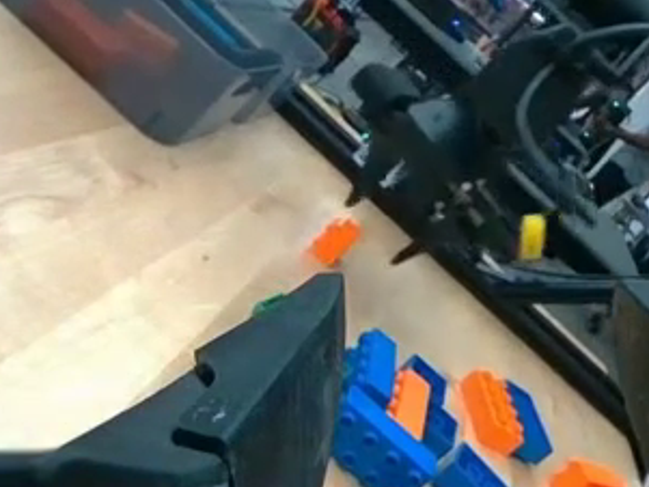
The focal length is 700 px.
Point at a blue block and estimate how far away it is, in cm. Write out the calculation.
Position in the image: (382, 455)
Endpoints: (352, 476), (398, 425)
Size in the image = sqrt((398 - 352)**2 + (476 - 425)**2) = 69 px
Real size ~ 3.6 cm
Distance = focal length * real size / size in the image = 700 * 3.6 / 69 = 36.5 cm
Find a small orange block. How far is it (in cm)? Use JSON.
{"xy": [587, 483], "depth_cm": 53.6}
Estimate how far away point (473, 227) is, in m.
0.493
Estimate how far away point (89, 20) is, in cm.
48.7
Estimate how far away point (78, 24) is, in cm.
48.8
